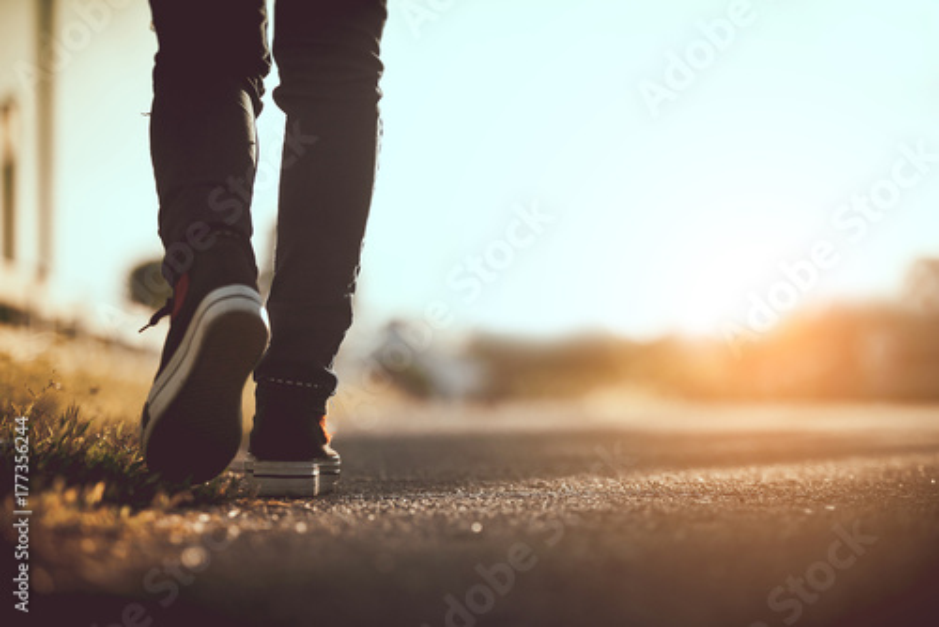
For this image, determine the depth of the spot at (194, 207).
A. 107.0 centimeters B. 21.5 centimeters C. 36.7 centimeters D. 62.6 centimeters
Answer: A
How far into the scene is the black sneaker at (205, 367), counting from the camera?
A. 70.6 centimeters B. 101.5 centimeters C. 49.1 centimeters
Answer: B
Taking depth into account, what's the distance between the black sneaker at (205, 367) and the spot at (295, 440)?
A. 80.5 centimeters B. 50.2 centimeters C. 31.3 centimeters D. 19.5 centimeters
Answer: D
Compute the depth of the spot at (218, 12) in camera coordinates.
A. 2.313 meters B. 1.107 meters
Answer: B
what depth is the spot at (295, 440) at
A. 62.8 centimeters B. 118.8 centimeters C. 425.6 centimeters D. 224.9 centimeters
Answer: B
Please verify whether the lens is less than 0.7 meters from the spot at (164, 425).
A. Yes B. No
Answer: B
